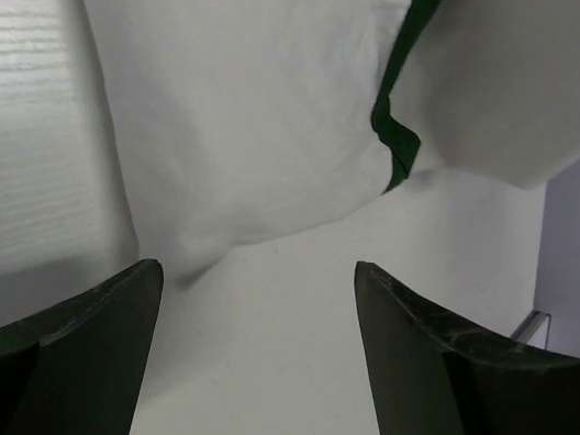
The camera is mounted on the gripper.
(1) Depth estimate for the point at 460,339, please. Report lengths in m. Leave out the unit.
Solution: 0.081
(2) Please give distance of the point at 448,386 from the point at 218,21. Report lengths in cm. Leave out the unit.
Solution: 14.5
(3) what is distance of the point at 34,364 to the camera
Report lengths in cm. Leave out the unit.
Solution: 7.1
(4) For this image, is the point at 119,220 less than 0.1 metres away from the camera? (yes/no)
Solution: No
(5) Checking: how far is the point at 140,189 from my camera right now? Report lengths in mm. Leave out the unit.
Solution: 161
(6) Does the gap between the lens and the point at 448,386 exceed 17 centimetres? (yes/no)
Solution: No
